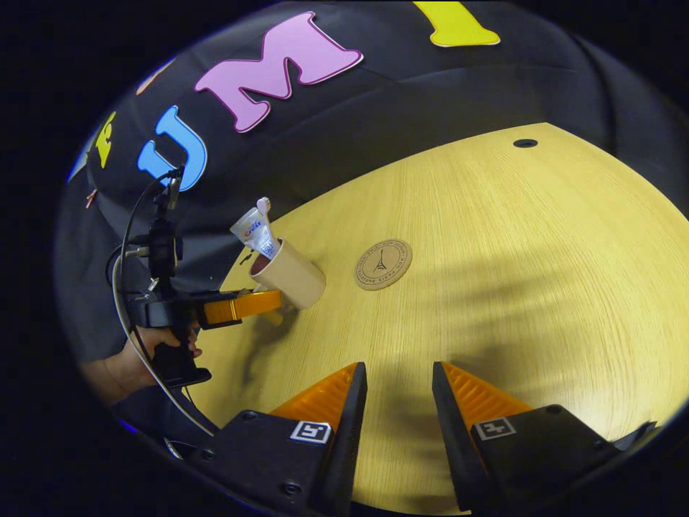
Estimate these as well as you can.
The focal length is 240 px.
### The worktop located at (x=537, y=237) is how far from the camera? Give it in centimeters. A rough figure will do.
Approx. 18 centimeters

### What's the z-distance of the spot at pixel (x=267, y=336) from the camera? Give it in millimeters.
Approx. 371 millimeters

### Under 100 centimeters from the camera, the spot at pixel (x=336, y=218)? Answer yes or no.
Yes

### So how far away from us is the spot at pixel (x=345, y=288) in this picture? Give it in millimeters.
Approx. 328 millimeters

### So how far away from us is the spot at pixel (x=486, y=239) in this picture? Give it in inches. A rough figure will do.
Approx. 9 inches

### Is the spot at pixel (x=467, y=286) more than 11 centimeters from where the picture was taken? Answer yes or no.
Yes

